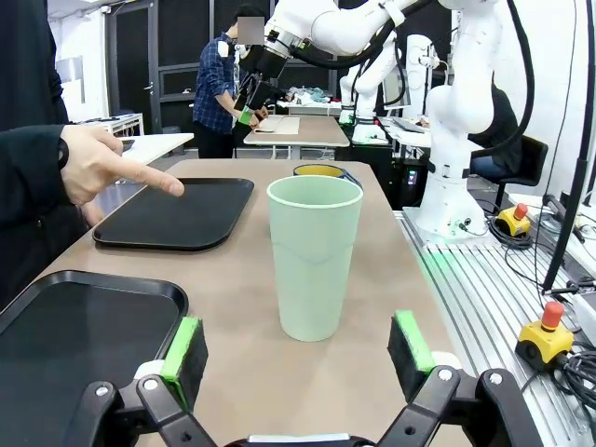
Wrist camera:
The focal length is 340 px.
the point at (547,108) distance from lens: 250 centimeters
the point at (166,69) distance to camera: 452 centimeters
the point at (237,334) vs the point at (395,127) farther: The point at (395,127)
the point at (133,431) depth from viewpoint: 9 centimeters
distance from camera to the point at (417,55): 280 centimeters
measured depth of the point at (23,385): 24 centimeters
